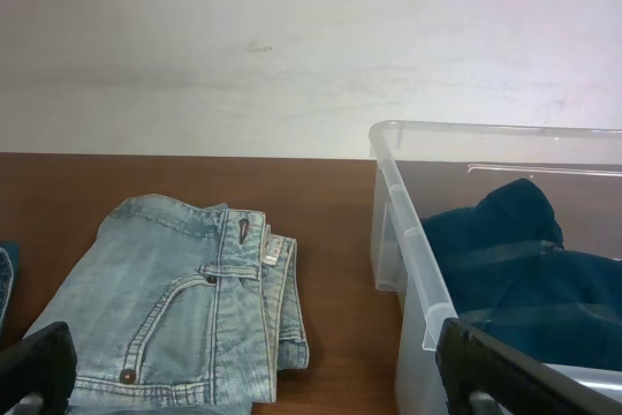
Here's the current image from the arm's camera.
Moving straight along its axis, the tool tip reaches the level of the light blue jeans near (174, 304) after 161 mm.
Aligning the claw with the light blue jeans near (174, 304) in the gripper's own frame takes 66 mm left and 126 mm down.
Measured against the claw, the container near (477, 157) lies right.
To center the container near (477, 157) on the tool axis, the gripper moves 208 mm right and 40 mm down.
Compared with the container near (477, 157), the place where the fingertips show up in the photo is lower.
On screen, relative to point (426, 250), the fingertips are lower.
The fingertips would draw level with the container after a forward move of 269 mm.
